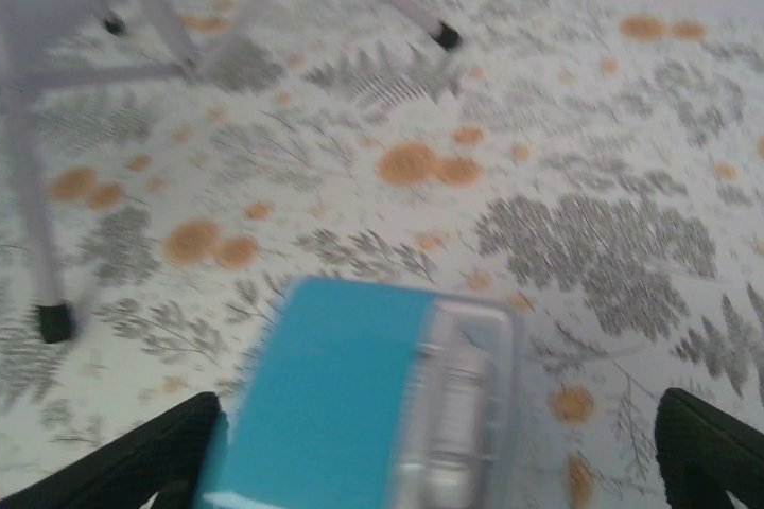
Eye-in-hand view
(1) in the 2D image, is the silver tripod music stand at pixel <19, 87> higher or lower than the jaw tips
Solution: higher
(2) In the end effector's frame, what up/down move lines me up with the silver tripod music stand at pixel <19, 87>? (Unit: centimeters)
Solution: 4.9 cm up
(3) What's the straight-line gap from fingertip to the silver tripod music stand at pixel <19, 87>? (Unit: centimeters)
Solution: around 31.6 cm
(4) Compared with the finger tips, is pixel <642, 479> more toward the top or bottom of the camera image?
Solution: bottom
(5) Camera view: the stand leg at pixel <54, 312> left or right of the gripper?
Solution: left
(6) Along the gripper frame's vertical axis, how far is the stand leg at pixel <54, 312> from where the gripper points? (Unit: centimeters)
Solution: 8.3 cm down
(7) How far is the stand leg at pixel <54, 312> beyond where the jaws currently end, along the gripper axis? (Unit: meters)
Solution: around 0.167 m
